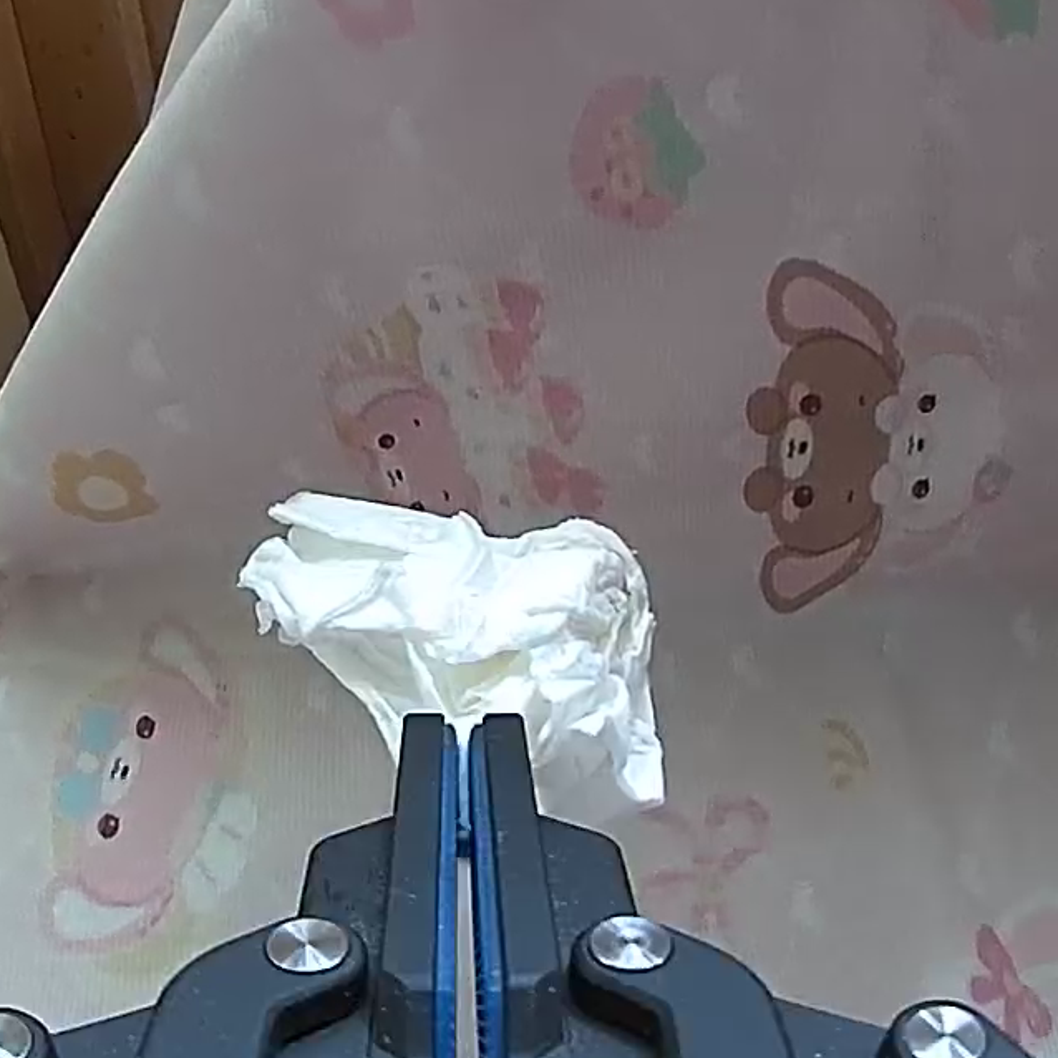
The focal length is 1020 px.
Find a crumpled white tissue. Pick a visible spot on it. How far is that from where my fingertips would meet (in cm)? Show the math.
Where the fingertips would meet: pixel (445, 743), depth: about 13.1 cm
Crumpled white tissue: pixel (456, 617), depth: about 14.1 cm
Forward = object depth - fingertip depth = 14.1 - 13.1 = 1.0 cm
Right of the fingertips: about 0.2 cm
Down from the fingertips: about -1.5 cm
Total distance = sqrt(forward^2 + right^2 + down^2) = sqrt(1.0^2 + 0.2^2 + (-1.5)^2) = 1.8 cm
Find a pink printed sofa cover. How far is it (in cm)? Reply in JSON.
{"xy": [788, 70], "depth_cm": 17.4}
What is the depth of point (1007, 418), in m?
0.21
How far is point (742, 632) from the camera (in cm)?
25.2
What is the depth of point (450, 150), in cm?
19.4
